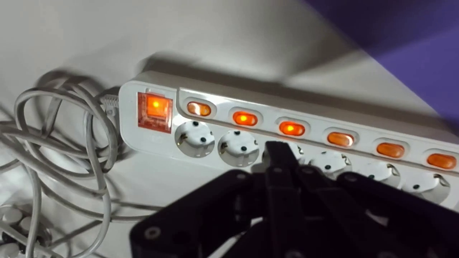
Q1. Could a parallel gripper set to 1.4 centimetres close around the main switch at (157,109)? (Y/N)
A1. N

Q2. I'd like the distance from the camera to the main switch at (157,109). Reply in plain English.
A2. About 23.8 centimetres from the camera.

